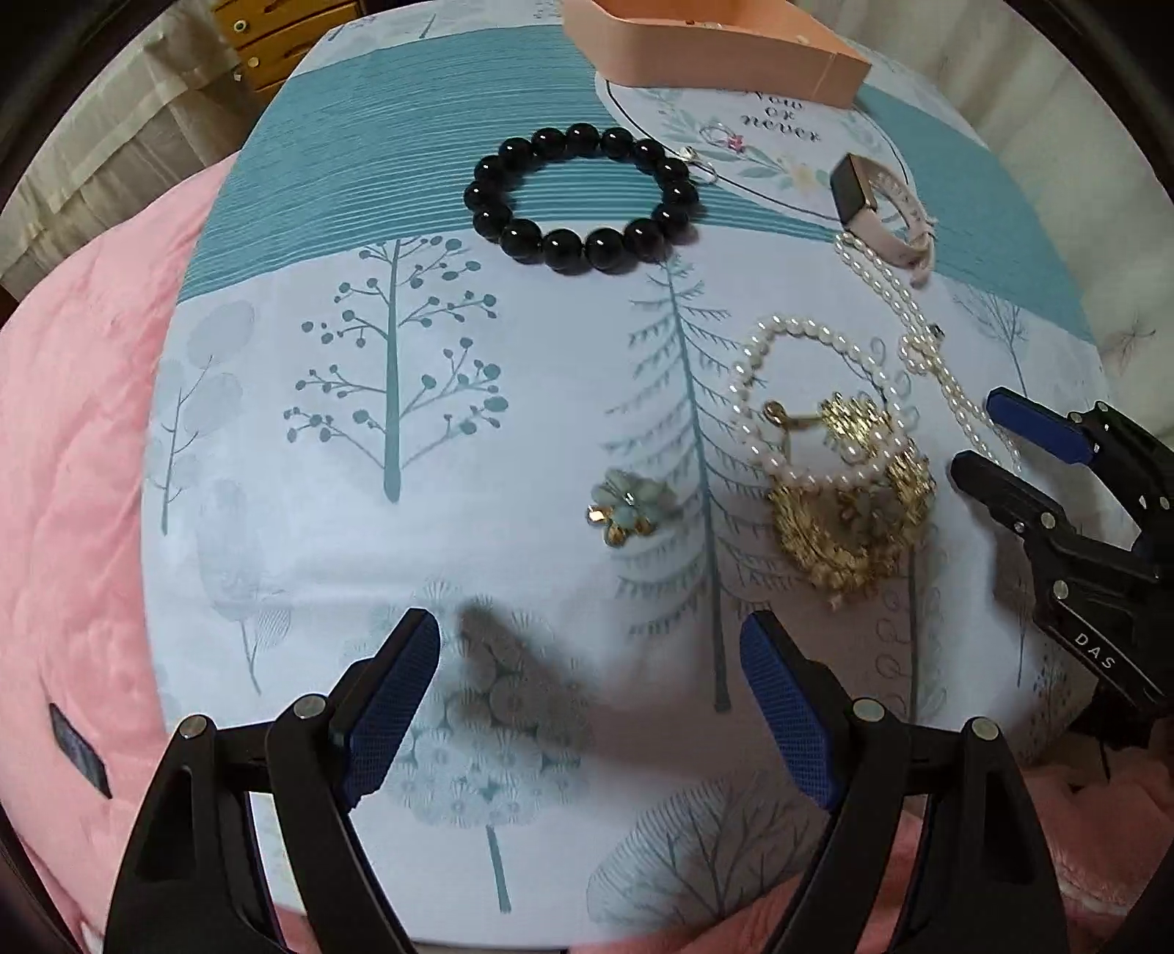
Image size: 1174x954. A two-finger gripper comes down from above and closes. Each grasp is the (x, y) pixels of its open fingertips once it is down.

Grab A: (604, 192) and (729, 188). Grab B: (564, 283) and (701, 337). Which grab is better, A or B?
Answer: A

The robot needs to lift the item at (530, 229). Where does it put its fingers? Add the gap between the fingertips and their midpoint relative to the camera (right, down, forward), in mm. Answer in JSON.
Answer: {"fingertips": [[445, 196], [535, 192]], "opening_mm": 37, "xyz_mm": [-38, -123, 150]}

